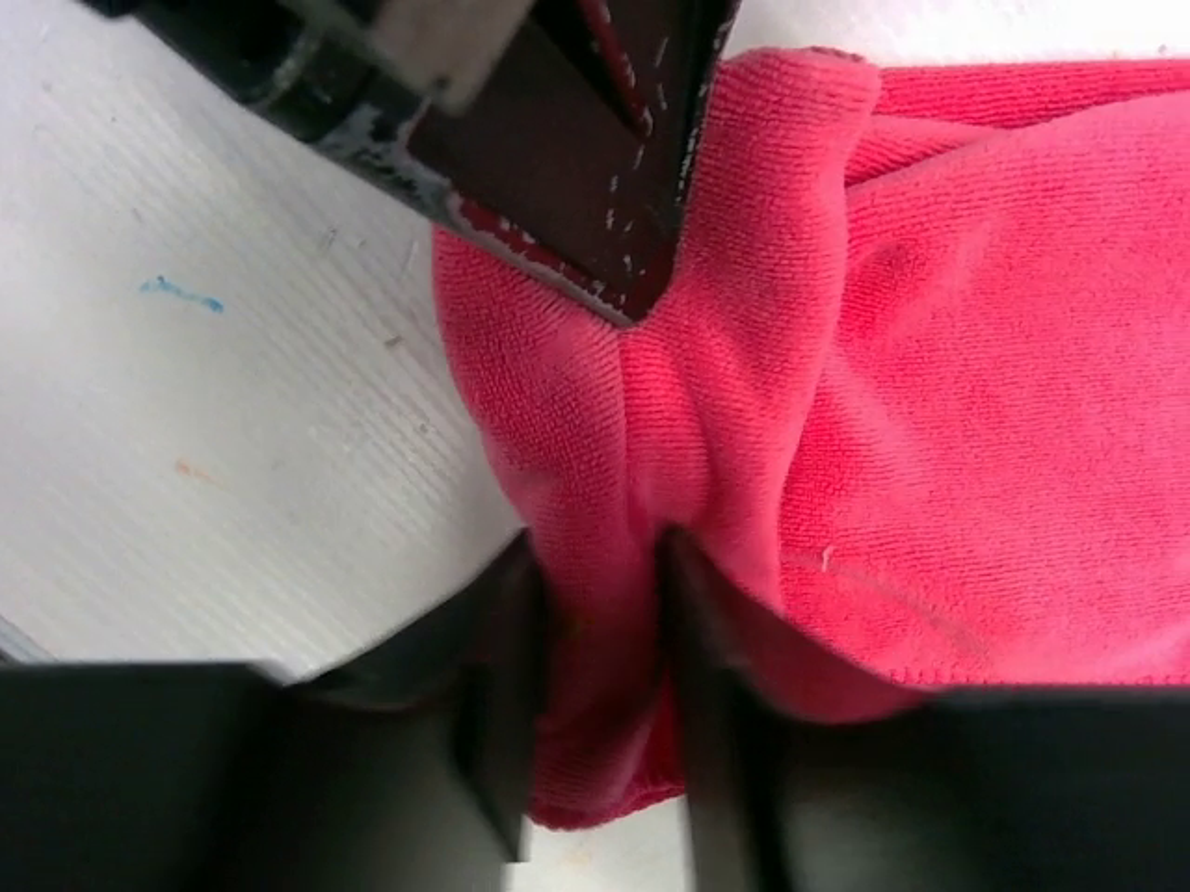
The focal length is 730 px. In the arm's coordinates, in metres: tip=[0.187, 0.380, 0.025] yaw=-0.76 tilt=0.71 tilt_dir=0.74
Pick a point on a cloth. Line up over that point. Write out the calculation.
Cloth: pixel (902, 385)
Spot straight below the gripper: (603, 545)
Error right in the image ≈ 0.068 m
Error up in the image ≈ 0.032 m
Image right, in the arm's axes = (cos(yaw), sin(yaw)) = (cos(-0.76), sin(-0.76)) = (0.725, -0.689)
Image up, in the arm's axes = (-sin(yaw), cos(yaw)) = (0.689, 0.725)
Move = error right · image right + error up · image up = 0.068 · (0.725, -0.689) + 0.032 · (0.689, 0.725) = (0.071, -0.024) m
New position = tip + move = (0.187, 0.380) + (0.071, -0.024) = (0.258, 0.356) m
Length of the move = √(0.071² + (-0.024)²) = 0.075 m
Lined up already (within 0.02 m)? 0.075 ≥ 0.02, so no
